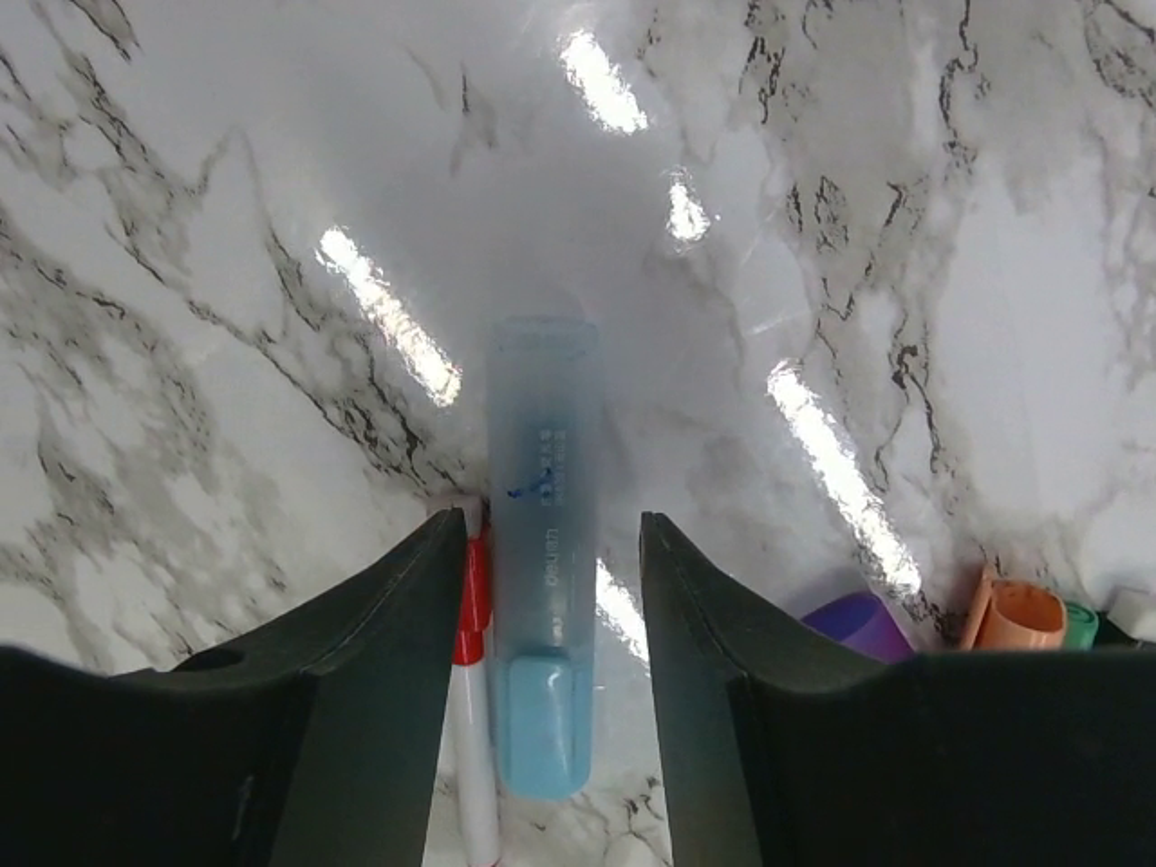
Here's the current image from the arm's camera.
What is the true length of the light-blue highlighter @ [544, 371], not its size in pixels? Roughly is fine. 12 centimetres
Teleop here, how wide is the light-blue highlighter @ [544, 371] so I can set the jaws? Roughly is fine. 2 centimetres
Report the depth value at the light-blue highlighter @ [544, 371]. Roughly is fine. 15 centimetres
